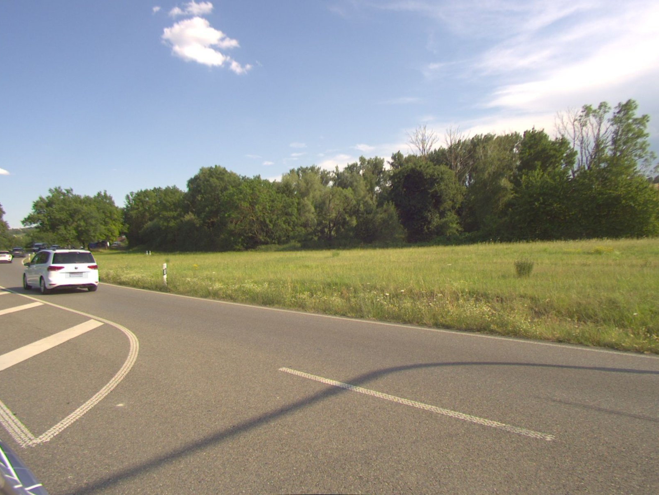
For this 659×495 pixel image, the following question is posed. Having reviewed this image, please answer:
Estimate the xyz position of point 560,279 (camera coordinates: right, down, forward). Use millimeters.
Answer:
(5861, 791, 10470)

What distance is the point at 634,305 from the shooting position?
7.64 meters

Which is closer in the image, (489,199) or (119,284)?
(119,284)

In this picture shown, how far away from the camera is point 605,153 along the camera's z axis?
142 feet

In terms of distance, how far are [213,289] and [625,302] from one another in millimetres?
11542

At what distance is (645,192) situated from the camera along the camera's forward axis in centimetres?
3588

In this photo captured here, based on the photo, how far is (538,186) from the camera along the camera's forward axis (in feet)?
135

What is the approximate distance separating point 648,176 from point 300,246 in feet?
147

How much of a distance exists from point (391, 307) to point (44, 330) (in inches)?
294

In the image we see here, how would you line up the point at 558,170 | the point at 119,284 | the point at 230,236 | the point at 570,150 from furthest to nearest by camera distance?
the point at 230,236, the point at 570,150, the point at 558,170, the point at 119,284

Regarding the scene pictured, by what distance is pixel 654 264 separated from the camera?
11829 millimetres

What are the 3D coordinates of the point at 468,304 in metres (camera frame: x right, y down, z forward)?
(3.11, 1.24, 9.23)

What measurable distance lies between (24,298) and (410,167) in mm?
51573

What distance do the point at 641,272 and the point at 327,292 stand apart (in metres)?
7.77

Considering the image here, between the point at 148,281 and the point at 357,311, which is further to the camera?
the point at 148,281

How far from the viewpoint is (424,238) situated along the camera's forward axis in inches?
2350

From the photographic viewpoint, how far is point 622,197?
37.5 meters

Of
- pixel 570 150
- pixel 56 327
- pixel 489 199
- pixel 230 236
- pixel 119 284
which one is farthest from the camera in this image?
pixel 230 236

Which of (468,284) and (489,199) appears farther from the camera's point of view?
(489,199)

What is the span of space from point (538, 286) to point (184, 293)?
1157 cm

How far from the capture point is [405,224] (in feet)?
199

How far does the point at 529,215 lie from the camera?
42.1 meters

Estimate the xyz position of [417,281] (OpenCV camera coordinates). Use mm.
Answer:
(2491, 933, 11690)
